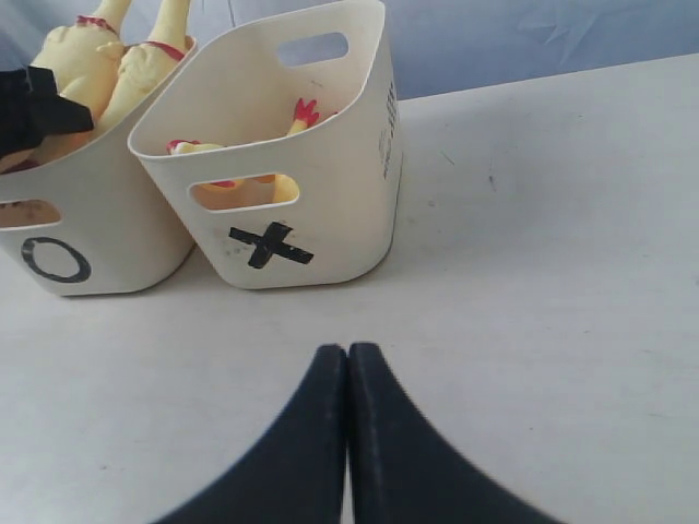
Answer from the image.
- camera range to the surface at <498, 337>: 350 mm
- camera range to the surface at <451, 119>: 577 mm
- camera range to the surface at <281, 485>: 67 mm
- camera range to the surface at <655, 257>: 367 mm
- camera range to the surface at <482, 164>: 501 mm
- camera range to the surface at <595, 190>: 434 mm
